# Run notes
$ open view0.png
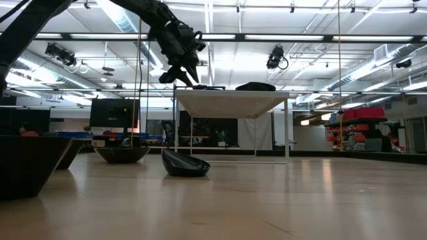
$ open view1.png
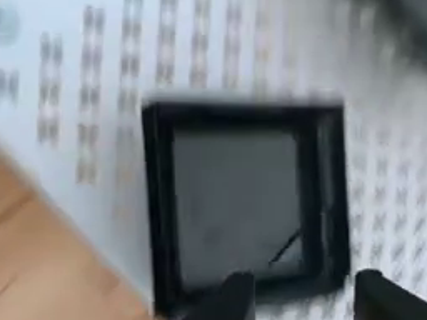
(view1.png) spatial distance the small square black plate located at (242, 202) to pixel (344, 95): 2.6 inches
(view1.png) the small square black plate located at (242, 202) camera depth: 6.3 inches
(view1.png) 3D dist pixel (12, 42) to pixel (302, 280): 4.2 inches
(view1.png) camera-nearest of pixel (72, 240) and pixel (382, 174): pixel (382, 174)
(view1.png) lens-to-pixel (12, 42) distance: 6.1 inches
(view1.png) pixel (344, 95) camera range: 7.8 inches
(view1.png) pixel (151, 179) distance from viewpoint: 5.9 inches
